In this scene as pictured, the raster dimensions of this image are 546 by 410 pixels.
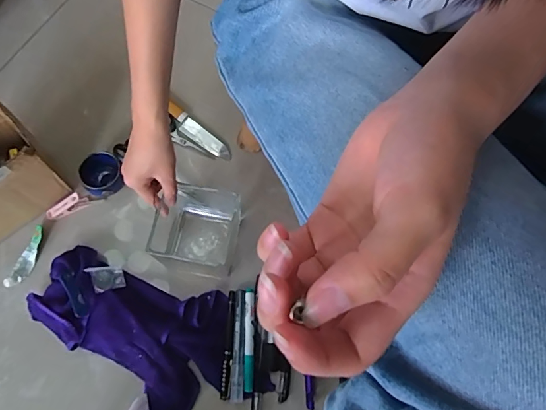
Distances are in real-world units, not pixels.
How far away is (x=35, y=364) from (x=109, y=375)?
3.92 inches

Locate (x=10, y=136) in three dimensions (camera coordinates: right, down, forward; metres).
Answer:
(-0.360, -0.093, 0.567)

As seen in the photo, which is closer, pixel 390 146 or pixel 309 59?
pixel 390 146

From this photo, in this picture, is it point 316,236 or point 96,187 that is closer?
point 316,236

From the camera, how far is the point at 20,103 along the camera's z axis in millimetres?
678

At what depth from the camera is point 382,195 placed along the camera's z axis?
0.15m

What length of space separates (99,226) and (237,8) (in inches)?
15.81

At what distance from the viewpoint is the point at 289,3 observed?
1.019ft

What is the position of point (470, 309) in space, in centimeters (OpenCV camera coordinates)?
(7.8, 4.1, 16.9)

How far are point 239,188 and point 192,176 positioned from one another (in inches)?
3.08

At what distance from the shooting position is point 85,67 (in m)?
0.70

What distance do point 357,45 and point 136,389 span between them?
48.0cm

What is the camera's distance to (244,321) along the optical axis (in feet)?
1.83

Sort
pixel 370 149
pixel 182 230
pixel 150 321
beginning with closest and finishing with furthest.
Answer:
1. pixel 370 149
2. pixel 150 321
3. pixel 182 230

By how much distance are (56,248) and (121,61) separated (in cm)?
32.5

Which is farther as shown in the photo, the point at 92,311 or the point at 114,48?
the point at 114,48

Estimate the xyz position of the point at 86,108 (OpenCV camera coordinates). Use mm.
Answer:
(-305, -157, 676)

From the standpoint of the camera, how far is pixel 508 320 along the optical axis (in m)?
0.16

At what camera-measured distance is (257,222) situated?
2.058 feet

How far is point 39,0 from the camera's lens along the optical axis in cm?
74.2

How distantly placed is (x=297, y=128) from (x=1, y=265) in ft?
1.75

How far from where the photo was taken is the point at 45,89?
689mm

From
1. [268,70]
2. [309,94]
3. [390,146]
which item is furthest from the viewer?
[268,70]
